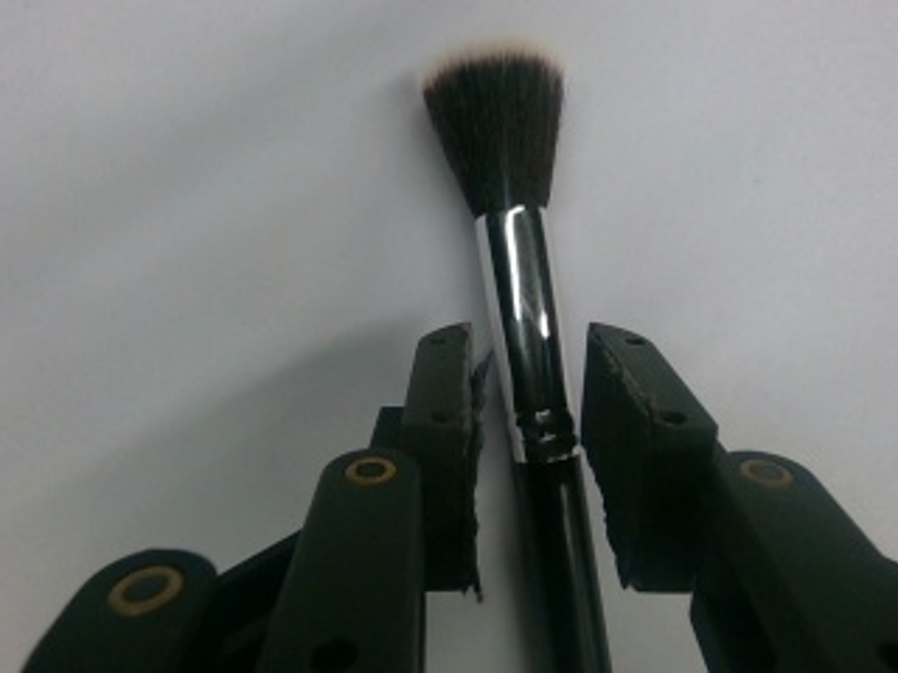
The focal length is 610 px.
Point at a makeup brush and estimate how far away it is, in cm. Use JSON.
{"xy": [495, 88], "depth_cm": 9.9}
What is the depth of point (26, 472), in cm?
11.7
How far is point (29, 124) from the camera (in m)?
0.122
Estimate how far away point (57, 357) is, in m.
0.119
